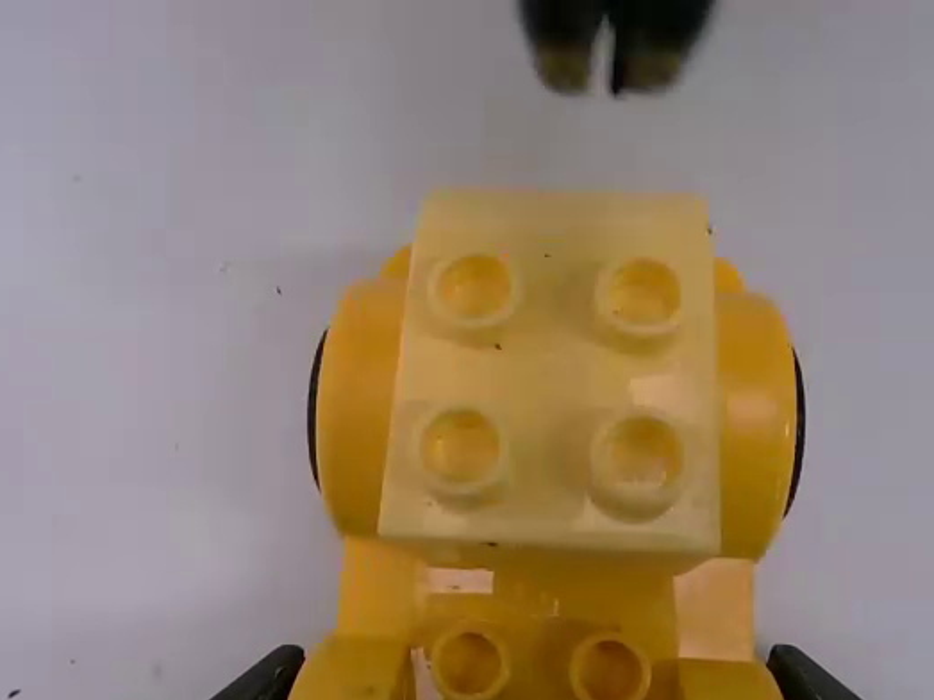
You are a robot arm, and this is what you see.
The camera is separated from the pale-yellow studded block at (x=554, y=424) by 7.0 centimeters.
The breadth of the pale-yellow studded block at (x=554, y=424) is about 3.3 centimeters.
